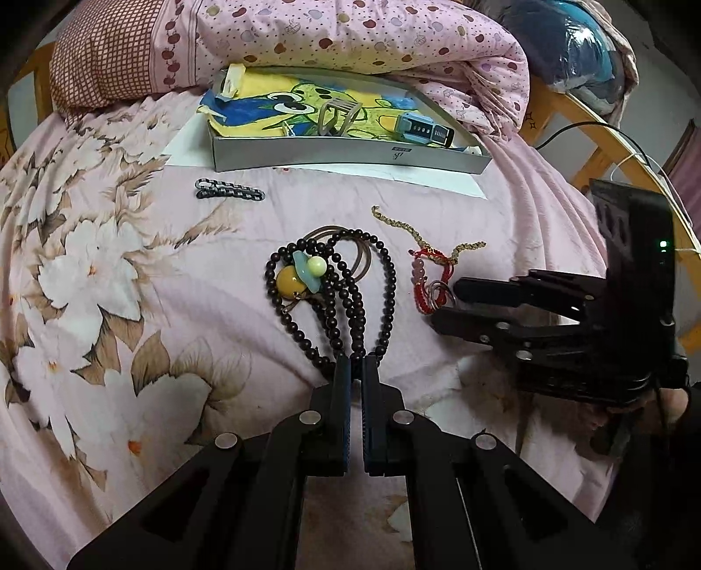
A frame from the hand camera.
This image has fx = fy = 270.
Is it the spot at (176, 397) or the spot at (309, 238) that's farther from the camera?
the spot at (309, 238)
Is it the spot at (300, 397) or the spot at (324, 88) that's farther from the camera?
the spot at (324, 88)
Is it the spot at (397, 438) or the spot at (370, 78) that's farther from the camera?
the spot at (370, 78)
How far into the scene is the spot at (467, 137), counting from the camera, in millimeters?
334 mm
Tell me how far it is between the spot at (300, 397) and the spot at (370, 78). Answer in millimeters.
493 mm
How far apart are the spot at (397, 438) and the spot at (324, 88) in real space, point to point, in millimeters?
468 mm
